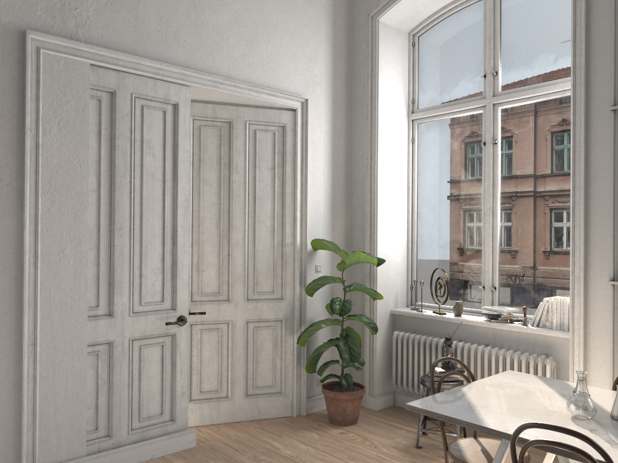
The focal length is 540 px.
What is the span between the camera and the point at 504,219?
15.4ft

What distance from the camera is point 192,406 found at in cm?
460

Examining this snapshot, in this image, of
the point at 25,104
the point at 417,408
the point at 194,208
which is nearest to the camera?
the point at 417,408

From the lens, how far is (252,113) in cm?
478

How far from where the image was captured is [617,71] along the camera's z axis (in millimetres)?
3575

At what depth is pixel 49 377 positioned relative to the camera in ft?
11.4

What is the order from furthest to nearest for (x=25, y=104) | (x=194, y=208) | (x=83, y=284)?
(x=194, y=208)
(x=83, y=284)
(x=25, y=104)

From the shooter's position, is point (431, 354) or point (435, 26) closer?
point (431, 354)

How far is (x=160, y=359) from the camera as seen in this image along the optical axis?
13.3 feet

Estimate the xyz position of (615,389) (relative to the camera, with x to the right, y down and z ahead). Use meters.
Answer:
(1.80, 0.90, 3.14)

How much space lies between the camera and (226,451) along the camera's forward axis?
13.4ft

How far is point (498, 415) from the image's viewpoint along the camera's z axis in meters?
2.59

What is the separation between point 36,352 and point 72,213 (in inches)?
36.4

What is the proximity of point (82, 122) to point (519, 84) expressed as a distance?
139 inches

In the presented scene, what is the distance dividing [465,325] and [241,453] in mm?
2173

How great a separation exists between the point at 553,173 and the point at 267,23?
2.74m

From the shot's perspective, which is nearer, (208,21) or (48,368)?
(48,368)

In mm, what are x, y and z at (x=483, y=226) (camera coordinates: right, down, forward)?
(1571, -82, 4828)

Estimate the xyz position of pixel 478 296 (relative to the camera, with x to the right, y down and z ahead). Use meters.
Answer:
(1.55, 0.55, 4.88)

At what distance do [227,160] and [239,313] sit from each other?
1.36 meters

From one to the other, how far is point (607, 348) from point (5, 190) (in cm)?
403

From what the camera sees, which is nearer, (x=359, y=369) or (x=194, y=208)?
(x=194, y=208)

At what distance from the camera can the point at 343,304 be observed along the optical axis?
4660mm
